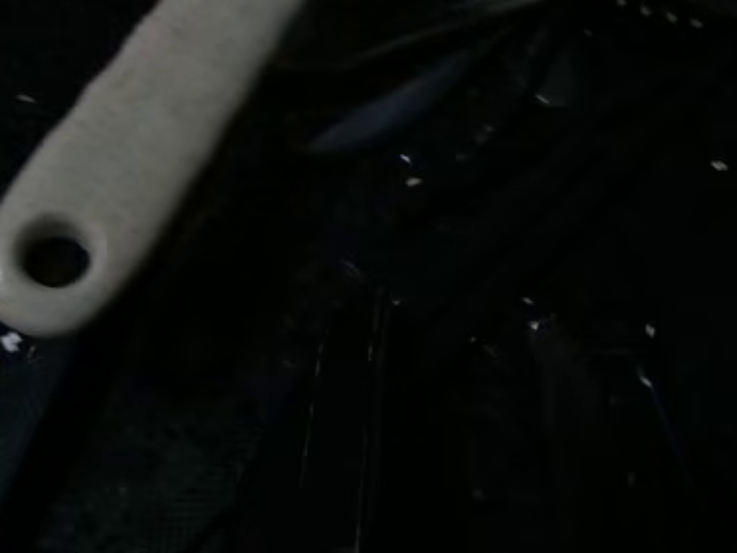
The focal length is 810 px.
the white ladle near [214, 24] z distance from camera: 10.6 centimetres
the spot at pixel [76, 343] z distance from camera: 10.7 centimetres
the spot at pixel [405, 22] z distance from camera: 13.4 centimetres
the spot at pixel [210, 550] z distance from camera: 9.8 centimetres
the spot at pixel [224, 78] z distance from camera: 10.2 centimetres
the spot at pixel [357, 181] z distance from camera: 12.4 centimetres
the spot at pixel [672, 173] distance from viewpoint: 12.9 centimetres
